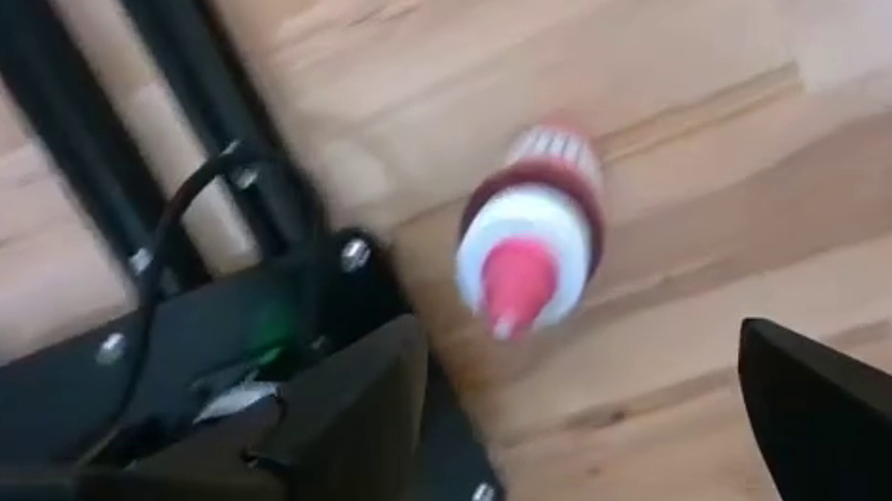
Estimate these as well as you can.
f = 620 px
Query: Project the fingertip-to-red bottle near (532, 251) vector onto the approach axis: how long is it?
Result: 18 millimetres
Query: What's the left-right separation from the fingertips to the red bottle near (532, 251)?
Result: left by 11 millimetres
Query: Up or down, in the image from the gripper's camera, to point the fingers at the red bottle near (532, 251)?
A) down B) up
Result: B
